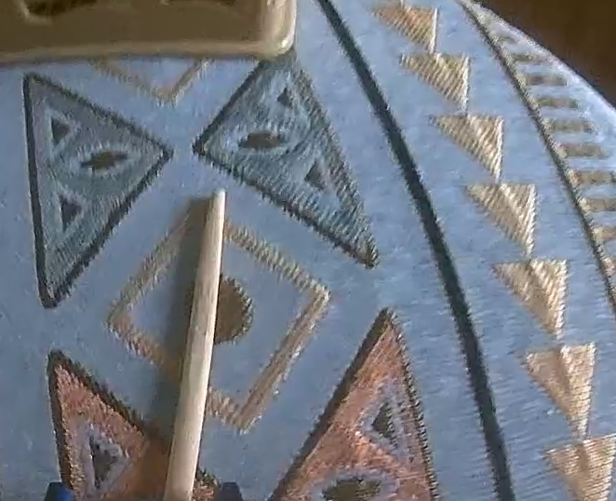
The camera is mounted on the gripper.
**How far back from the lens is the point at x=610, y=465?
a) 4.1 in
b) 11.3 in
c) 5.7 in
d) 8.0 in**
c)

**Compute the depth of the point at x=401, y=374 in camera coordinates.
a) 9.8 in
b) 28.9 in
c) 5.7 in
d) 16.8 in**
c)

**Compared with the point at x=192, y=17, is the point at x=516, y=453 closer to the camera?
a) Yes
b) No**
a)

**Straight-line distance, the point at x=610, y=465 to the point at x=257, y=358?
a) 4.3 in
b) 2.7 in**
a)

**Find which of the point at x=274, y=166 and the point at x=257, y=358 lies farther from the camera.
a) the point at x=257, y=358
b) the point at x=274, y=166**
b)

